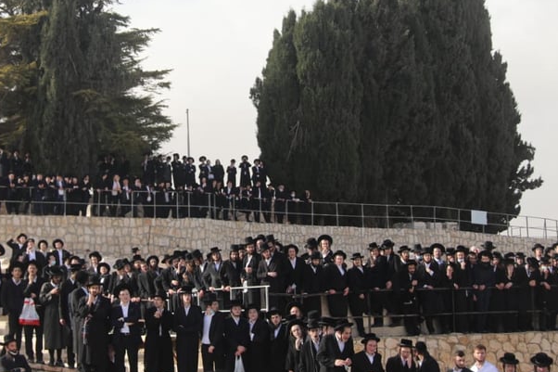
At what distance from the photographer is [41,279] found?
14.3 meters

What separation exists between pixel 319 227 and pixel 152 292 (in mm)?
12049

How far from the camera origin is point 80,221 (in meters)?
22.5

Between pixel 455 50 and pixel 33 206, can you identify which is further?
pixel 455 50

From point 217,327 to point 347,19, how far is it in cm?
1871

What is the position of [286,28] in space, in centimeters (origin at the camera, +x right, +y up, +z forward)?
(23, 453, 3052)

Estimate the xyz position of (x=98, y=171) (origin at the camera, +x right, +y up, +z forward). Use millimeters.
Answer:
(-4316, 352, 25238)

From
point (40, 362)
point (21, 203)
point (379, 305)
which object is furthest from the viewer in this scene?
point (21, 203)

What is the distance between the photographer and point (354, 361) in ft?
40.8

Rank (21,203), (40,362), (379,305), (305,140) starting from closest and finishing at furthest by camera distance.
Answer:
(40,362), (379,305), (21,203), (305,140)

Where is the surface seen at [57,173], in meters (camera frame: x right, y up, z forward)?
(-5.21, 0.28, 24.67)

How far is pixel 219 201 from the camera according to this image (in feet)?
80.9

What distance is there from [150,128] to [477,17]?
13557 millimetres

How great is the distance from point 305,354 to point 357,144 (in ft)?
56.8

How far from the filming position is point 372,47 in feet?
102

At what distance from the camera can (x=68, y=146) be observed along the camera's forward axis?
2496 centimetres

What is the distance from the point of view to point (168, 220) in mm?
23347

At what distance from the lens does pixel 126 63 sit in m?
26.8

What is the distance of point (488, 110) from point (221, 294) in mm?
20518

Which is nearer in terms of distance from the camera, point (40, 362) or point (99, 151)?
point (40, 362)

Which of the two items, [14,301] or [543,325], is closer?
[14,301]

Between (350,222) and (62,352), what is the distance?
47.9 ft

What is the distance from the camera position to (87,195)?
22.8 metres
